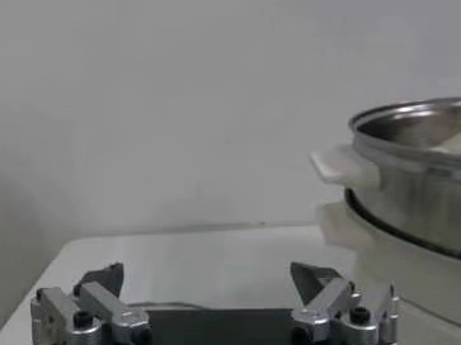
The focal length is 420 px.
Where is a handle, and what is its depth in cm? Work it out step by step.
Location: (344, 169)
Edges: (314, 166), (376, 166)
Size in pixels = 376 - 314 = 62 px
True size ≈ 5.1 cm
Depth = focal length · true size / size in pixels = 420 · 5.1 / 62 = 34.5 cm
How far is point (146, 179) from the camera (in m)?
0.706
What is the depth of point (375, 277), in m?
0.359
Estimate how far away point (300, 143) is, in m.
0.669
